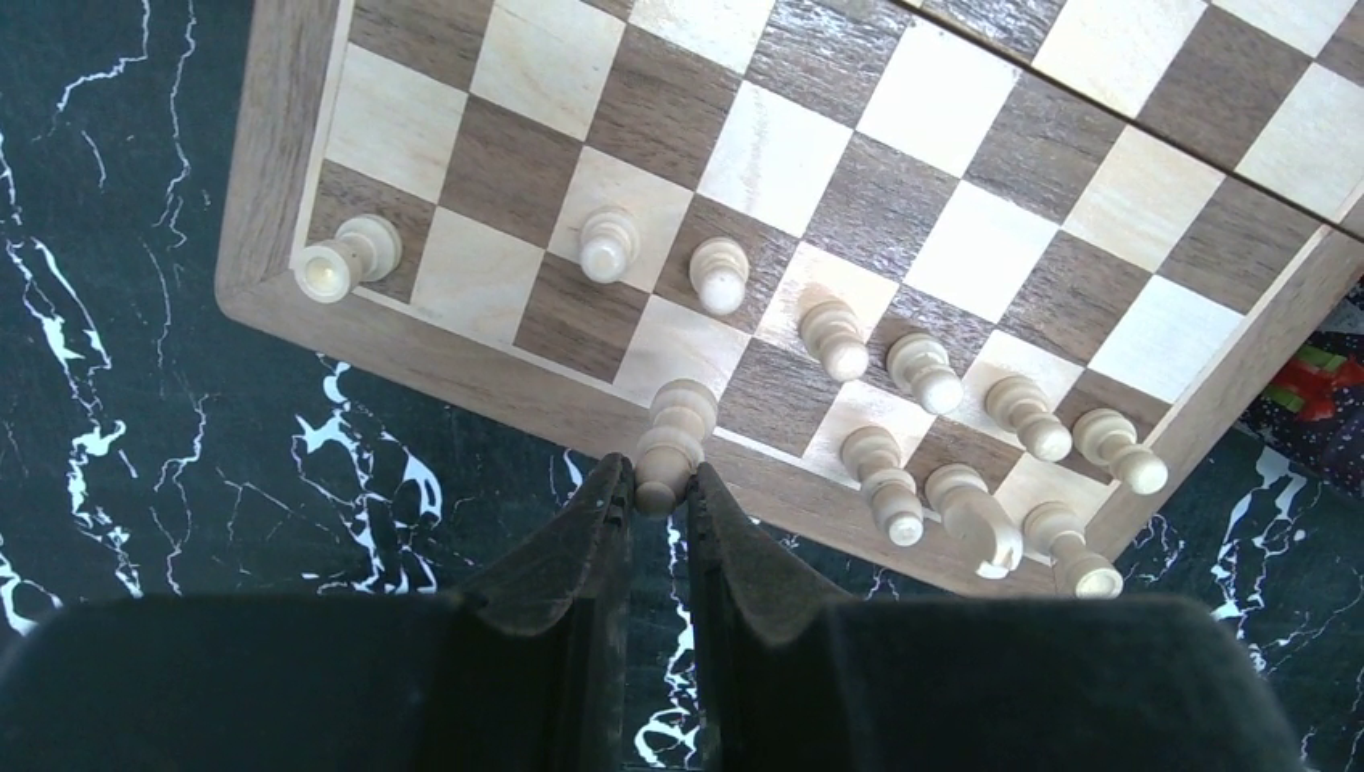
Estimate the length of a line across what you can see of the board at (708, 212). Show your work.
True size ≈ 28.5 cm
Opposite edges: (251, 40), (1237, 411)
Size in pixels = √((1237 − 251)² + (411 − 40)²) = 1053 px
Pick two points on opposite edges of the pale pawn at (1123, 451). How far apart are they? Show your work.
True size ≈ 2.7 cm
Opposite edges: (1080, 420), (1166, 481)
Size in pixels = √((1166 − 1080)² + (481 − 420)²) = 105 px
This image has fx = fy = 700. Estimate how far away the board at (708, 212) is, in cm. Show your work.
Depth = focal length × true size / size in pixels = 700 × 28.5 / 1053 = 18.9 cm
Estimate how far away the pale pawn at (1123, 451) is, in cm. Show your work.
Depth = focal length × true size / size in pixels = 700 × 2.7 / 105 = 18.0 cm
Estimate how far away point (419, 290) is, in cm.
19.3
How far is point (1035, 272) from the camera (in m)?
0.19
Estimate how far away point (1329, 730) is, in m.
0.29
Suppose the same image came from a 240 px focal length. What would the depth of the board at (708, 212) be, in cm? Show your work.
Depth = focal length × true size / size in pixels = 240 × 28.5 / 1053 = 6.5 cm
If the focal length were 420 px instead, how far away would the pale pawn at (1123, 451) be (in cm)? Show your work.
Depth = focal length × true size / size in pixels = 420 × 2.7 / 105 = 10.8 cm
